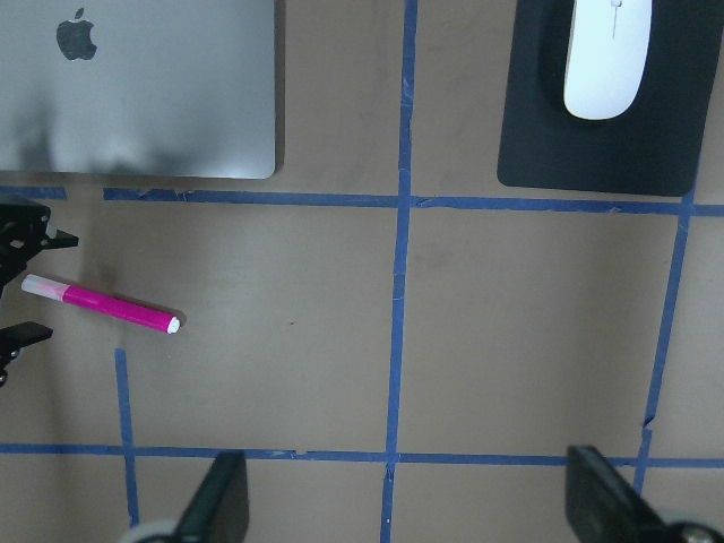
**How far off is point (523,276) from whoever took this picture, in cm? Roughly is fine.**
45 centimetres

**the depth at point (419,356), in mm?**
470 millimetres

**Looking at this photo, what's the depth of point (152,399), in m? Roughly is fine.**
0.48 metres

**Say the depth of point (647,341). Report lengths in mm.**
467 millimetres

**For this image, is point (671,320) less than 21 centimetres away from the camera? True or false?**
false

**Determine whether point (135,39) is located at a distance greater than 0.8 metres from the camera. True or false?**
false

